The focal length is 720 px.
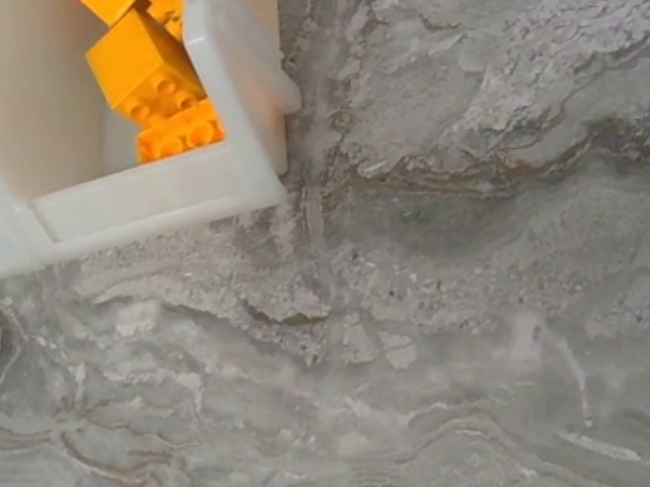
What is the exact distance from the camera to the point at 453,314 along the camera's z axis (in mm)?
255

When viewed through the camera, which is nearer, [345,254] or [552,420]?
[552,420]

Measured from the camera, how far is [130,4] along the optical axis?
1.077 feet

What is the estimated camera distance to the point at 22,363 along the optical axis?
0.34 metres

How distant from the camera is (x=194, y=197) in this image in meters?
0.28

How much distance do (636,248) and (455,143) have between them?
0.262 ft

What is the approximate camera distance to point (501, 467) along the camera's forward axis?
0.23 m

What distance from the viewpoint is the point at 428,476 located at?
24.1cm

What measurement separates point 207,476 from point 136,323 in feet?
0.26

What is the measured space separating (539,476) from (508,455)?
0.040 ft

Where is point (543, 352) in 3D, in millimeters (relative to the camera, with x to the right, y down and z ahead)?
(74, 37, 237)

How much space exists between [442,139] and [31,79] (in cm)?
18.3

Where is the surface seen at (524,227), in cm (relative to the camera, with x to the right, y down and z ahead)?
(7.2, -0.6, 25.4)

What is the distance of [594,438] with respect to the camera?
0.22 m

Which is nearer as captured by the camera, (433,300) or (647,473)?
(647,473)

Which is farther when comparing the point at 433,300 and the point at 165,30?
the point at 165,30

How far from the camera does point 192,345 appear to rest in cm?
30.2

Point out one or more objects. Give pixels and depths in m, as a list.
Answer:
- containers (232,26): 0.256 m
